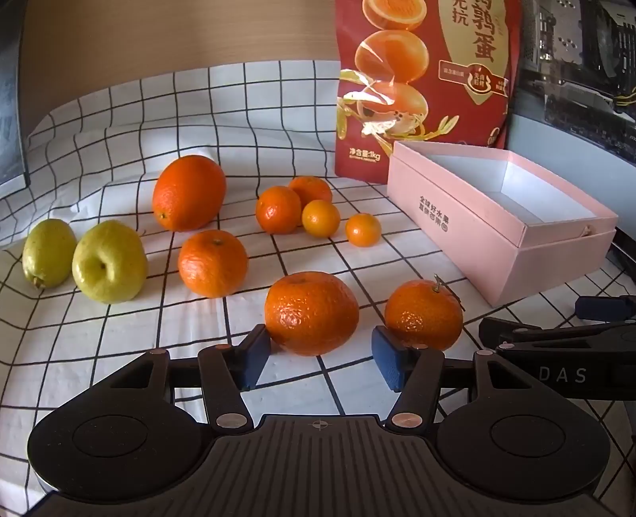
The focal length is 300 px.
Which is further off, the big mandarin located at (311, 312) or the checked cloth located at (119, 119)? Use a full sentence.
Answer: Between the checked cloth located at (119, 119) and the big mandarin located at (311, 312), the one that lies farther from the camera is the checked cloth.
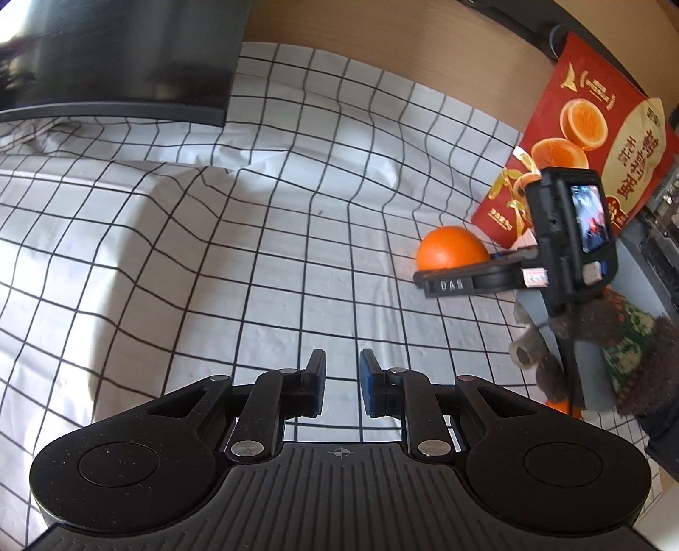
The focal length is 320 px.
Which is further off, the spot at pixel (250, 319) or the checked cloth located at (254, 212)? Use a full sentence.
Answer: Between the checked cloth located at (254, 212) and the spot at pixel (250, 319), the one that lies farther from the camera is the checked cloth located at (254, 212).
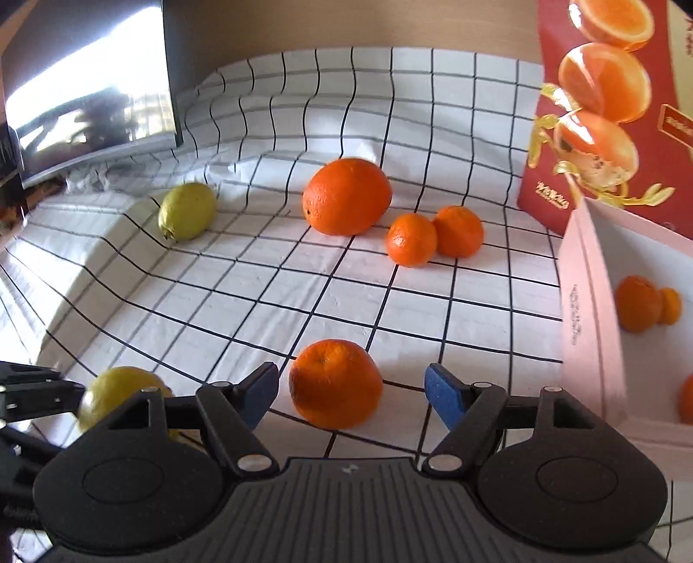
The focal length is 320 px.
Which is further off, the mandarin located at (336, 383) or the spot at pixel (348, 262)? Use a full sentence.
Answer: Between the spot at pixel (348, 262) and the mandarin located at (336, 383), the one that lies farther from the camera is the spot at pixel (348, 262).
